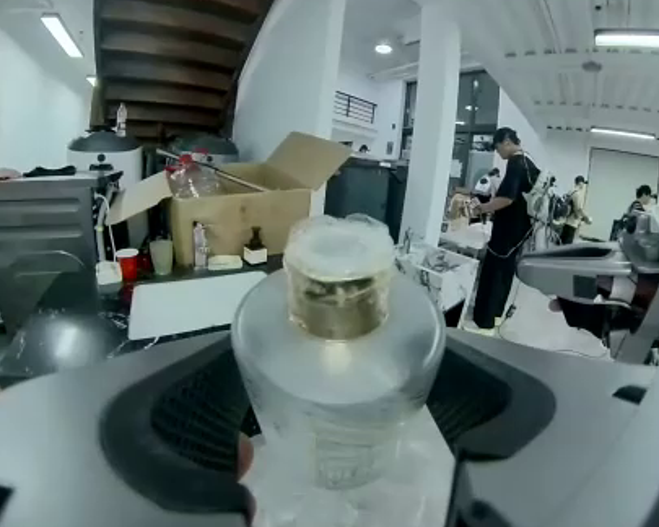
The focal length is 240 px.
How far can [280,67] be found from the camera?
4.567 feet

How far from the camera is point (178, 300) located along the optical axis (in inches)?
25.81

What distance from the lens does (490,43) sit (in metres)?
1.642

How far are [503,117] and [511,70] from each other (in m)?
2.946

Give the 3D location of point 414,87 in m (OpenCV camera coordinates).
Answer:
(2.678, -5.473, 6.161)

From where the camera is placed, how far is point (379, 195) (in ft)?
5.518

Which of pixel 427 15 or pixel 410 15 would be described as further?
pixel 410 15

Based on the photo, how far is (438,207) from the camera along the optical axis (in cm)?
167.9

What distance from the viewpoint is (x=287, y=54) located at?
130.0cm

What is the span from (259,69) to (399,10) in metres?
4.857

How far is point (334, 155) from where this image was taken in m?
1.022

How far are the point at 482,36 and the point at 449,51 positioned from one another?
1.088 m

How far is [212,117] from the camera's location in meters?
2.208

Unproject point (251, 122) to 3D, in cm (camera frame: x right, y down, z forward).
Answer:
(-73.4, -125.0, 194.2)

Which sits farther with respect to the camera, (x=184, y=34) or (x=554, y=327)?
(x=554, y=327)

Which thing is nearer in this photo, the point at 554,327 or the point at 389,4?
the point at 554,327

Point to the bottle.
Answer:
(336, 353)

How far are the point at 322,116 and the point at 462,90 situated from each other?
6.286 meters
